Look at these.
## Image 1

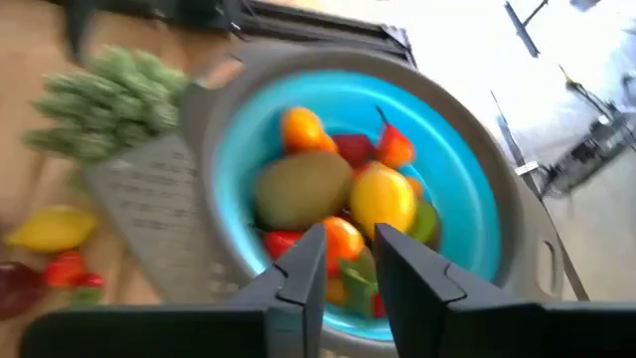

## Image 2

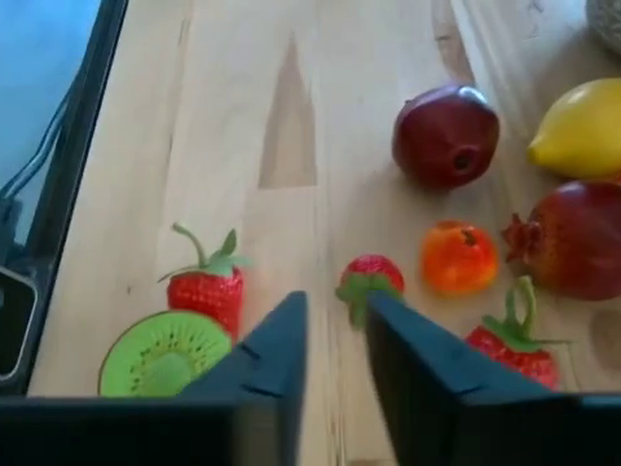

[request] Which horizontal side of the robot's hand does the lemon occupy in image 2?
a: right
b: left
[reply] a
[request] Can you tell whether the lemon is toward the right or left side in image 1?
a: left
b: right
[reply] a
